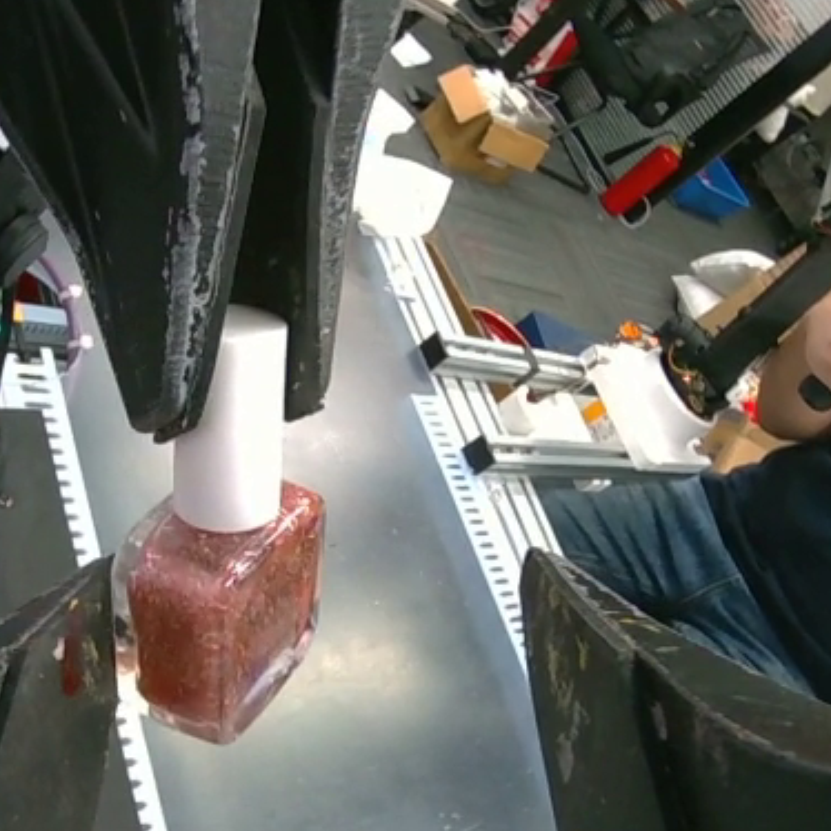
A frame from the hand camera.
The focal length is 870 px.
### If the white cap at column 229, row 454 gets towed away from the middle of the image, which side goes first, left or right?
Left.

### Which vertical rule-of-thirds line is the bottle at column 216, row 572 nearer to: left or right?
Left.

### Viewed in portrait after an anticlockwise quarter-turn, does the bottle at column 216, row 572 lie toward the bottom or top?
Bottom.

